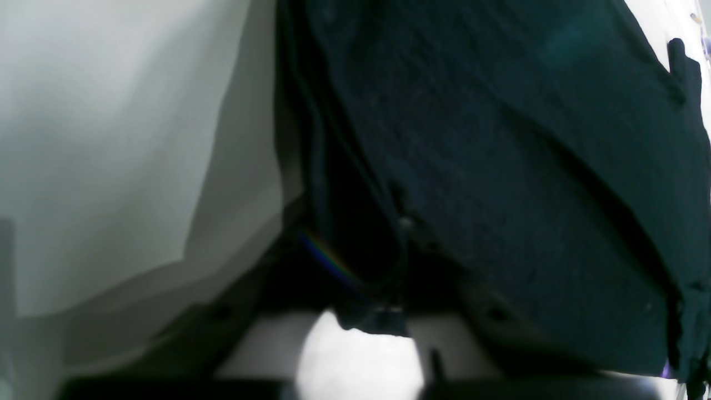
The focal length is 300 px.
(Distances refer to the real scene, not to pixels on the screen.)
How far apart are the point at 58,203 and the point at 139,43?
4.8 cm

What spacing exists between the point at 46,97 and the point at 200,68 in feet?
0.123

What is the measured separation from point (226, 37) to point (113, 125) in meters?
0.042

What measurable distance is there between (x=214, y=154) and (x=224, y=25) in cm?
4.1

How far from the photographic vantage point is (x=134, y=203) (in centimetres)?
8.3

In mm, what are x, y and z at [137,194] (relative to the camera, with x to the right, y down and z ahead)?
(-62, -3, 83)

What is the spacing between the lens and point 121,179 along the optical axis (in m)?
0.082

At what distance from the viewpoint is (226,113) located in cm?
9.3

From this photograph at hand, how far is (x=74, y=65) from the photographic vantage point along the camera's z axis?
7.7 cm

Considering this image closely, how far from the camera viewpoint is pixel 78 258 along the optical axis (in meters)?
0.077

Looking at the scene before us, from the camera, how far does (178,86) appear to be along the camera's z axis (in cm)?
8.8

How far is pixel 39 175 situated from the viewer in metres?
0.073

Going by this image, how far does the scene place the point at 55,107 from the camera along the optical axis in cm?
7.5

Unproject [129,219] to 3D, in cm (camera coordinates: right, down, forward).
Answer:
(-6.4, 0.4, 8.2)

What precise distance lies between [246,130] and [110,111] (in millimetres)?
35

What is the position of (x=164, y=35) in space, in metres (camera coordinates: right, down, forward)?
(-0.057, -0.048, 0.086)

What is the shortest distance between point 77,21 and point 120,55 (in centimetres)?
1.2

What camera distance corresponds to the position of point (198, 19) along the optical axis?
9.0cm
